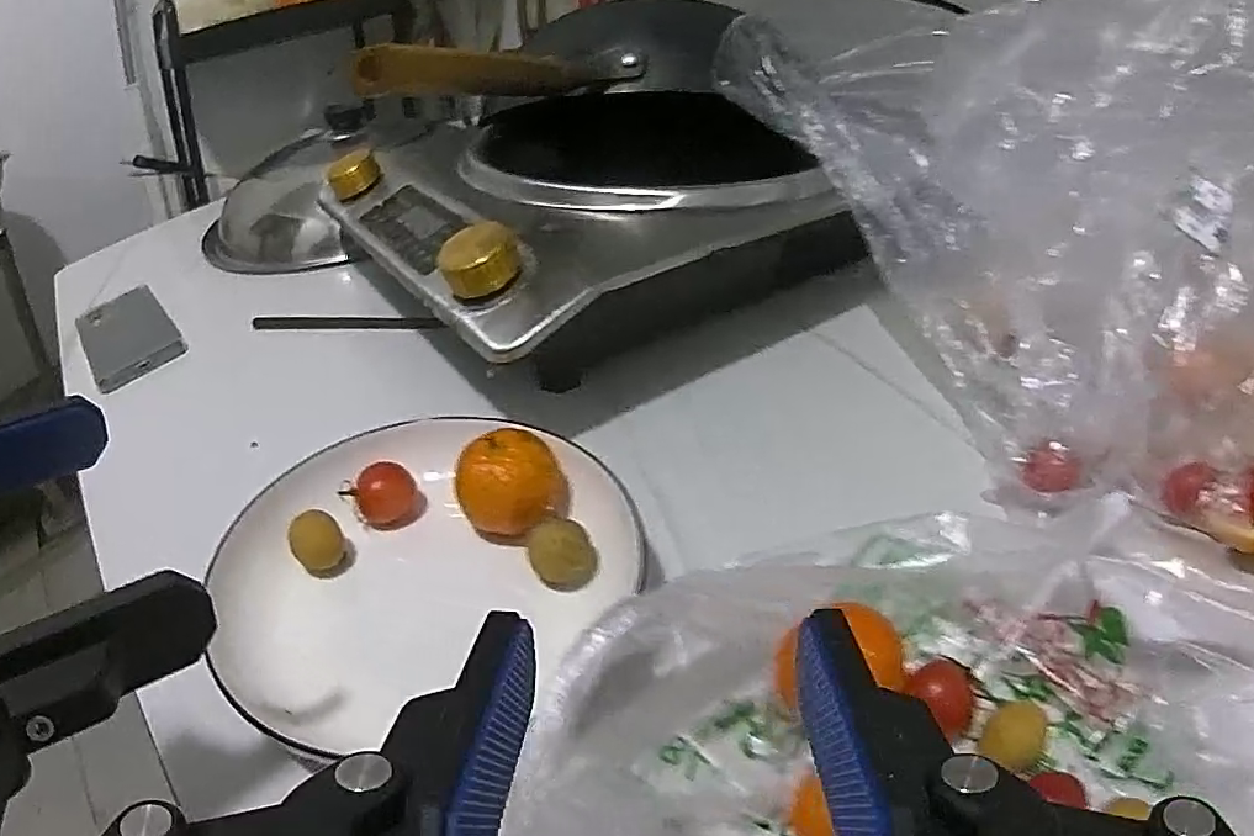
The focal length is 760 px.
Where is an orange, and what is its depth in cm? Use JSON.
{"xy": [506, 471], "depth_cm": 29.7}
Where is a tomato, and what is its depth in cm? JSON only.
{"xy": [390, 498], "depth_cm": 31.3}
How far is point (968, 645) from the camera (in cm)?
25.5
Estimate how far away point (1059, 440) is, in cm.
32.2
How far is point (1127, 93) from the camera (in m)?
0.26
